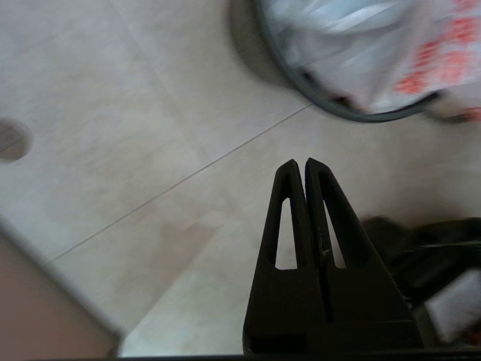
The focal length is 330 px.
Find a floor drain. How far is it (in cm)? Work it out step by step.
Pixel: (2, 133)
Endpoints: (4, 118), (4, 159)
Size in the image = 159 − 118 = 41 px
True size ≈ 5.9 cm
Distance = focal length × true size / size in the image = 330 × 5.9 / 41 = 47.5 cm
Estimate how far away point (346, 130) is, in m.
0.62
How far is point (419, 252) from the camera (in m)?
0.51
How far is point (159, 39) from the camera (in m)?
0.49
